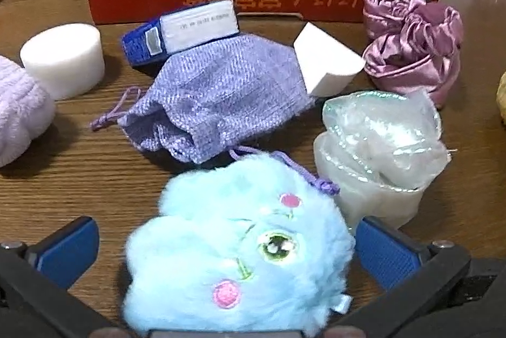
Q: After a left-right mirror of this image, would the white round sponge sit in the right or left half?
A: right
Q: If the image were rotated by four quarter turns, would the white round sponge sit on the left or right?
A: left
